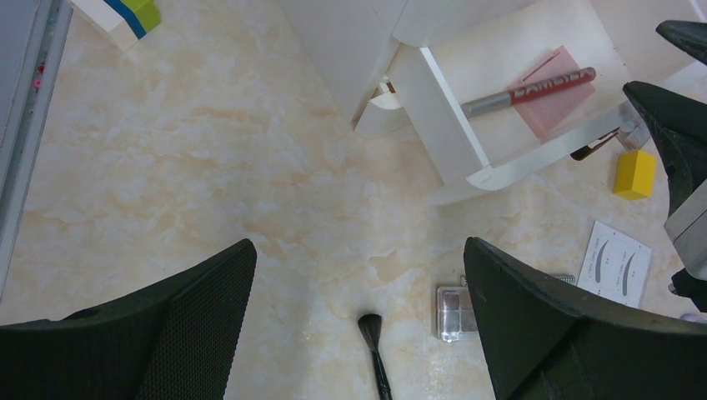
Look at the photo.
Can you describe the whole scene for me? A gripper's dark fingers reach in over a cream, marble-patterned surface. A white unit with an open drawer stands near the top, and small items are scattered around it, including a yellow object, a clear case and a white card with dark curved marks. Part of a green, white and blue object shows at the top left.
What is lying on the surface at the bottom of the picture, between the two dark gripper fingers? It is a slim black tool with a wider, spoon-like end.
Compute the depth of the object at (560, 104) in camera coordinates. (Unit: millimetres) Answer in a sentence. The z-distance from the camera to the object at (560, 104) is 309 mm.
